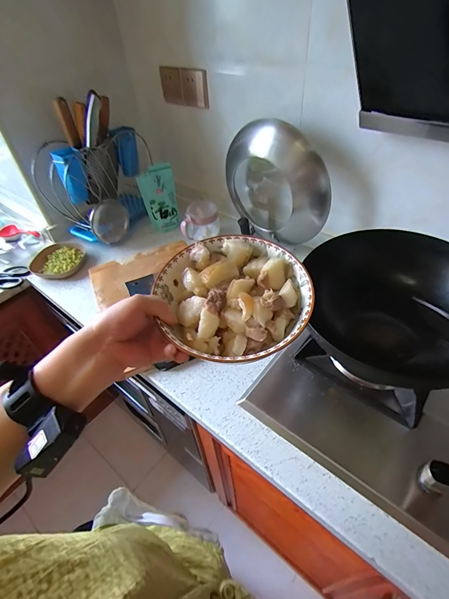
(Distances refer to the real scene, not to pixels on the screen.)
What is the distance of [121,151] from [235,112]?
0.340 metres

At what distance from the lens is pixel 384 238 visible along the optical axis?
611 millimetres

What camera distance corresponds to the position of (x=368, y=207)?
0.749m

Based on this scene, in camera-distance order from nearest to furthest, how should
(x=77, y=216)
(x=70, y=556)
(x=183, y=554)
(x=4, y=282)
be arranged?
(x=70, y=556) → (x=183, y=554) → (x=4, y=282) → (x=77, y=216)

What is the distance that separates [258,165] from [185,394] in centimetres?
66.6

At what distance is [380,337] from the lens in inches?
23.77

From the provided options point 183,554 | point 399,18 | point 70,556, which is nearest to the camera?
point 70,556

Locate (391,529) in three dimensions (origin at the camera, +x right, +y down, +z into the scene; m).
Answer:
(0.234, 0.322, 0.449)

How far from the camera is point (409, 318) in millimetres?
588

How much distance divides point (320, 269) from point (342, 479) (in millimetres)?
349

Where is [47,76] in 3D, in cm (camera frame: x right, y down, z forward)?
(-46.7, -58.9, 84.4)

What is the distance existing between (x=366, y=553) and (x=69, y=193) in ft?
3.180

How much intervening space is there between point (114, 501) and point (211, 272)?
34.2cm

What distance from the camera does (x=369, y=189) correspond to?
72.6 centimetres

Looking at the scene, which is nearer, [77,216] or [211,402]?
[211,402]

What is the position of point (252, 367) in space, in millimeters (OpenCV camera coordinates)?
(55, 134, 633)

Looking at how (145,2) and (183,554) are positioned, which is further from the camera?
(145,2)

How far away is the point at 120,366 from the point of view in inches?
12.91

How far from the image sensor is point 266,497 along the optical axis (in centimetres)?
66.2

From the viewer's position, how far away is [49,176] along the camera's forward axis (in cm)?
87.2

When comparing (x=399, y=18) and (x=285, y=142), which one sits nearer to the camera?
(x=399, y=18)

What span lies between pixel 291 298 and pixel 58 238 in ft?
3.047

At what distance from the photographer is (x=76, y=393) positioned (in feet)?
1.027
